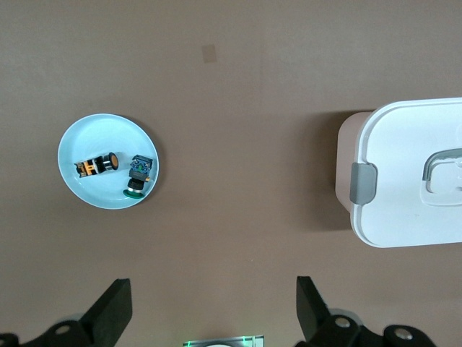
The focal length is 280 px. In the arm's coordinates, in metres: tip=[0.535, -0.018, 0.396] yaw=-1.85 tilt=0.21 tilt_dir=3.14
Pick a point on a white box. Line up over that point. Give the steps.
White box: pixel (411, 181)
Where the gripper would land: (215, 149)
Gap right in the picture ≈ 0.298 m
Gap up in the picture ≈ -0.026 m
Picture right, in the arm's axes = (cos(yaw), sin(yaw)) = (cos(-1.85), sin(-1.85)) = (-0.276, -0.961)
Picture up, in the arm's axes = (-sin(yaw), cos(yaw)) = (0.961, -0.276)
Move = gap right × picture right + gap up × picture up = 0.298 × (-0.276, -0.961) + (-0.026) × (0.961, -0.276) = (-0.107, -0.279) m
New position = tip + move = (0.535, -0.018) + (-0.107, -0.279) = (0.428, -0.297) m
Length of the move = √((-0.107)² + (-0.279)²) = 0.299 m
Lined up before the move (within 0.02 m)? 0.299 ≥ 0.02, so no
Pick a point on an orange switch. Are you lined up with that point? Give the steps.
Orange switch: pixel (98, 165)
Where the gripper would land: (215, 149)
Gap right in the picture ≈ -0.216 m
Gap up in the picture ≈ -0.017 m
Picture right, in the arm's axes = (cos(yaw), sin(yaw)) = (cos(-1.85), sin(-1.85)) = (-0.276, -0.961)
Picture up, in the arm's axes = (-sin(yaw), cos(yaw)) = (0.961, -0.276)
Move = gap right × picture right + gap up × picture up = -0.216 × (-0.276, -0.961) + (-0.017) × (0.961, -0.276) = (0.043, 0.212) m
New position = tip + move = (0.535, -0.018) + (0.043, 0.212) = (0.578, 0.194) m
Length of the move = √(0.043² + 0.212²) = 0.216 m
Lined up (within 0.02 m)? 0.216 ≥ 0.02, so no
